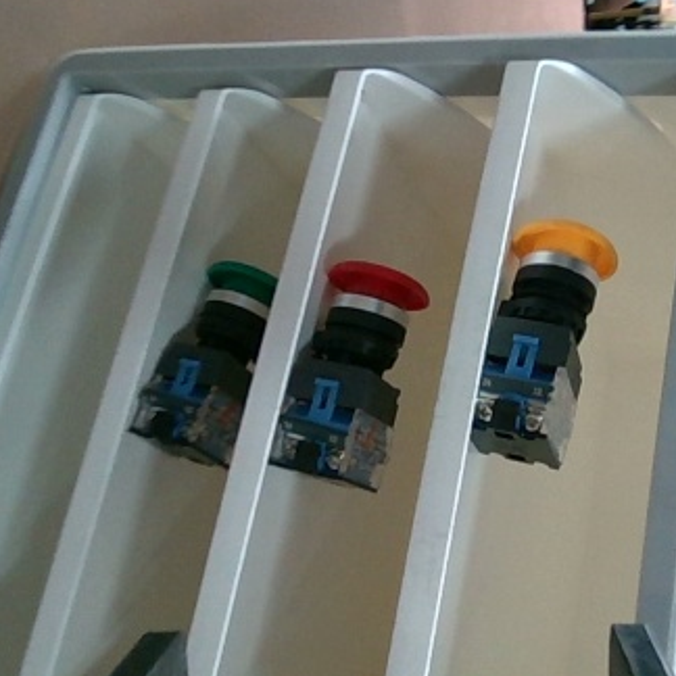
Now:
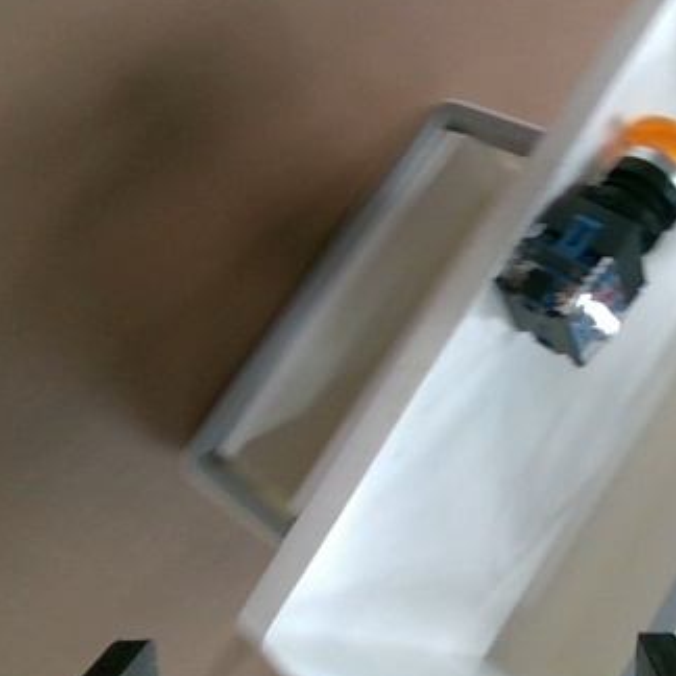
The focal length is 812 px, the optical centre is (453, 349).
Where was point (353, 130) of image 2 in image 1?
out of view
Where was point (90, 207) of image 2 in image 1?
out of view
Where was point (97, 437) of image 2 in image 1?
out of view
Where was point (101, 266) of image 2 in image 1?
out of view
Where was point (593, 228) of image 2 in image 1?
moved
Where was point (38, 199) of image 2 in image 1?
out of view
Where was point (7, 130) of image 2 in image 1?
out of view
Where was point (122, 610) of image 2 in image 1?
out of view
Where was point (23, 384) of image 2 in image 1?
out of view
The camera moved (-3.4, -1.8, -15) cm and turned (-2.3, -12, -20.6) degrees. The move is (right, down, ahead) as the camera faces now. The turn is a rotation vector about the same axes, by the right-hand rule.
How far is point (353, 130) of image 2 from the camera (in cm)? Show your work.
In image 1: out of view, so can't triangulate
Estimated depth ≈ 47.9 cm
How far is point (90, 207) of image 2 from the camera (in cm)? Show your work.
In image 1: out of view, so can't triangulate
Estimated depth ≈ 36.9 cm
